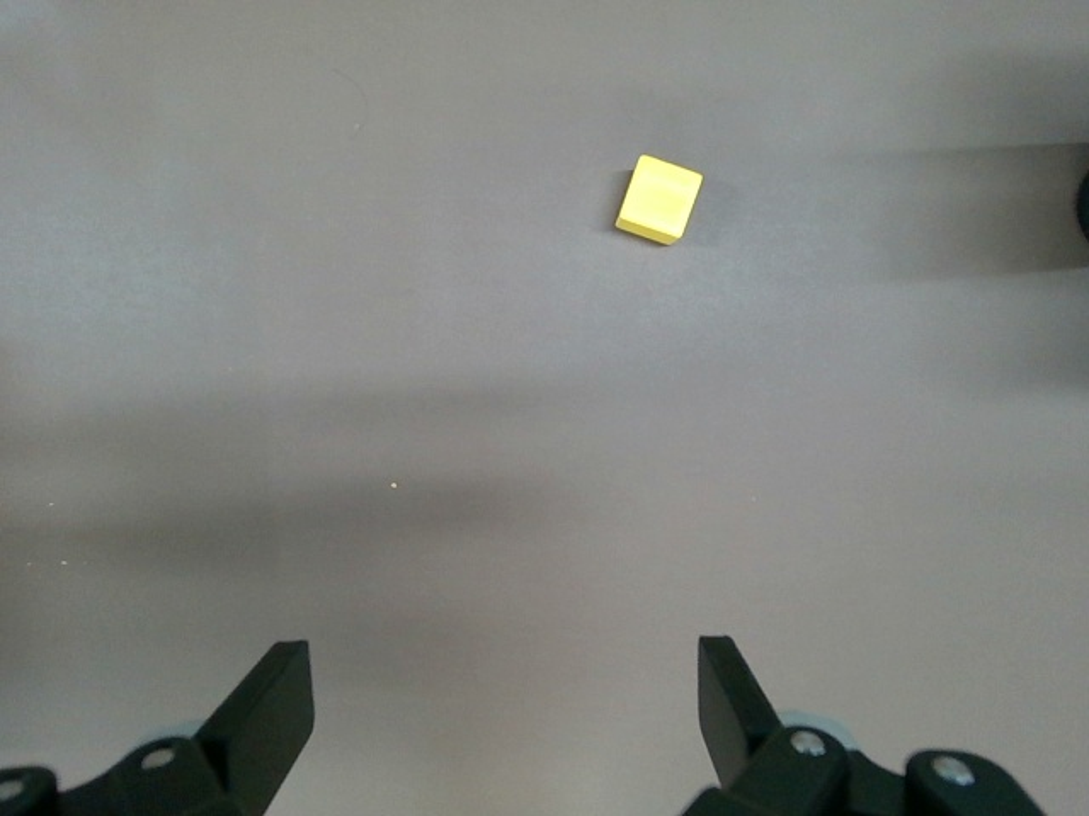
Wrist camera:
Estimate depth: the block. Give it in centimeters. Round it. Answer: 50 cm
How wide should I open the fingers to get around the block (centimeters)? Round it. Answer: 5 cm
